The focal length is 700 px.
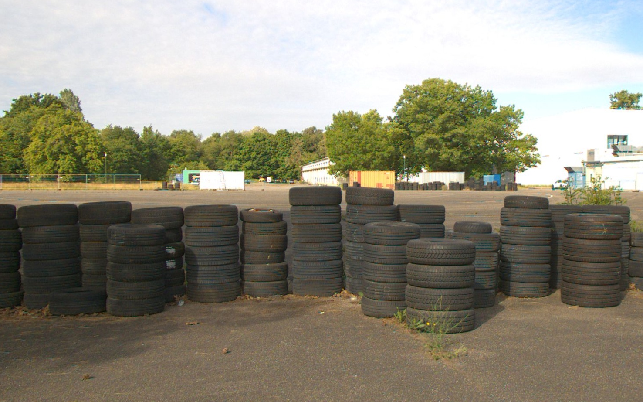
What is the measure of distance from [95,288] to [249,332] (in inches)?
99.6

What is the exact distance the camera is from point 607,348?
6.05 m

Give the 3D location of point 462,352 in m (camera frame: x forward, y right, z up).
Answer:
(5.67, 1.14, -1.17)

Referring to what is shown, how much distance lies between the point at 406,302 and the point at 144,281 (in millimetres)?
2822

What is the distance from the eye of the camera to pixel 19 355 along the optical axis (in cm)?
619

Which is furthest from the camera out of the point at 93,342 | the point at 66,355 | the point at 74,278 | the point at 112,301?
the point at 74,278

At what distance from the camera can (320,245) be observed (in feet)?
28.7

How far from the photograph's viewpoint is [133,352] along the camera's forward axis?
6.21 metres

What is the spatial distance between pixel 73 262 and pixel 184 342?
2.60m

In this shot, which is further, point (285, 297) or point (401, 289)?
point (285, 297)

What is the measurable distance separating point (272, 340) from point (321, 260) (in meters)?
2.33

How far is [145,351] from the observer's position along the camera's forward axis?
6.22 m

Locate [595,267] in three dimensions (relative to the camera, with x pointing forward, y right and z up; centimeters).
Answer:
(792, 315, -72)

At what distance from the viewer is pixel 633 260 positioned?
31.6 feet

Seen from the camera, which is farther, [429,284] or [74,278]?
[74,278]

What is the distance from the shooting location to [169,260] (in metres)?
8.59

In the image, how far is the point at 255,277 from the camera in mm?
8697

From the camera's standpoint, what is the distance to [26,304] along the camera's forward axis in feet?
27.3

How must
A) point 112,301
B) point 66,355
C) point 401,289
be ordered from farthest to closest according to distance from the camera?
point 112,301
point 401,289
point 66,355

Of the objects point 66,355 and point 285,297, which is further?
point 285,297

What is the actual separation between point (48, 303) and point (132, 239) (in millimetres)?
1369

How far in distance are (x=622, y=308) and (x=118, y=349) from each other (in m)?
5.40

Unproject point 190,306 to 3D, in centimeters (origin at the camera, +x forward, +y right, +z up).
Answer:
(841, -154, -118)
